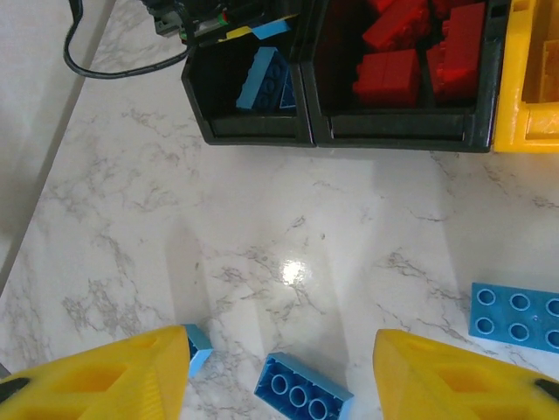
The lateral and vertical move bringing the gripper in line with the studs-up brick at (403, 25) is 4 inches to the right and 4 inches up.
To line up with the small blue brick at (513, 315), the gripper must shift right.
Along the tool axis, the studs-up brick at (403, 25) sits beyond the tool tip by 9 inches.
From where the picture was taken, the small blue brick at (513, 315) is about 8 inches away.
